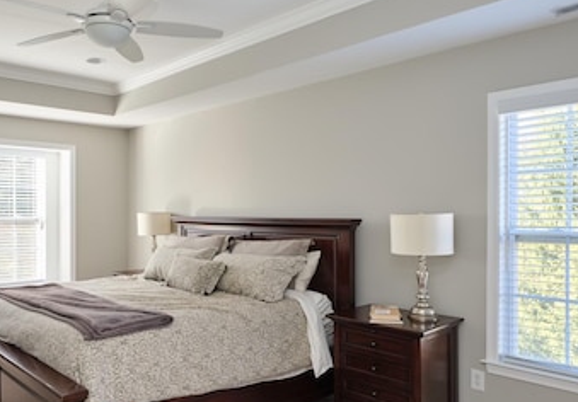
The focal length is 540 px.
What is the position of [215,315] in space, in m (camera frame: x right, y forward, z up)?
(-0.44, 3.09, -0.68)

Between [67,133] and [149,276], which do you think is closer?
[149,276]

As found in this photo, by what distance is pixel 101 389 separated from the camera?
89.2 inches

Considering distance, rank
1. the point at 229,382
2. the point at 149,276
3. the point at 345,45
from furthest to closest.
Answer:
the point at 149,276
the point at 345,45
the point at 229,382

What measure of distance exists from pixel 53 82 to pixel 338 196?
2.92 m

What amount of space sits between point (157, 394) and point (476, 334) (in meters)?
1.97

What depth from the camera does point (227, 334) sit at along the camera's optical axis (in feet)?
9.86

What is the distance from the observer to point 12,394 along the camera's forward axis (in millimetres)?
2689

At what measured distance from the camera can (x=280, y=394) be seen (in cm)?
336

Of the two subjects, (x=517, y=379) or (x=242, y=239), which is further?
(x=242, y=239)

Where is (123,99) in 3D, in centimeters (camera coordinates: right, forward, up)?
(-170, 541, 103)

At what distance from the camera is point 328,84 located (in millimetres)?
4281

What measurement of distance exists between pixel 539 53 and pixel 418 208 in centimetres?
108

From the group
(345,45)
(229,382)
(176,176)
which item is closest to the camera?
(229,382)

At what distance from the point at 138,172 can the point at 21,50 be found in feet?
7.34

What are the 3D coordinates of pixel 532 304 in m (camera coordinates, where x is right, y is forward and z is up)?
(1.36, 3.23, -0.60)

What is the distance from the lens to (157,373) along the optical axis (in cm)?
254

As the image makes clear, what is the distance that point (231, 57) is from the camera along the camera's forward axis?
421cm

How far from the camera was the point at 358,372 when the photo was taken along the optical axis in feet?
10.9

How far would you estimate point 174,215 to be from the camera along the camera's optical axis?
5.49 meters

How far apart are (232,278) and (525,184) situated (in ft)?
6.34

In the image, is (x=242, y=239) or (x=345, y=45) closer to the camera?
(x=345, y=45)

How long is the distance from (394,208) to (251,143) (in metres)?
1.59
